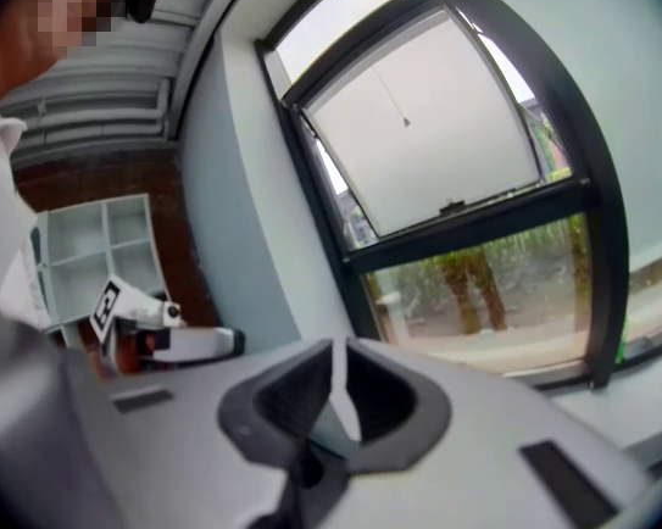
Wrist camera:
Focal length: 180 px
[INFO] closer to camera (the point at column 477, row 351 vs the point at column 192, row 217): The point at column 477, row 351
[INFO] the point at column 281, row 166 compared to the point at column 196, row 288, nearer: The point at column 281, row 166
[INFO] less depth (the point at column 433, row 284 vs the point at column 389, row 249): The point at column 389, row 249
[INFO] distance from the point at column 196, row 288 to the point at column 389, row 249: 1.445 metres
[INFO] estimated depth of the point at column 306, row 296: 0.629 metres
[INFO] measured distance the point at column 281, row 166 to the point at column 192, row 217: 1.063 metres
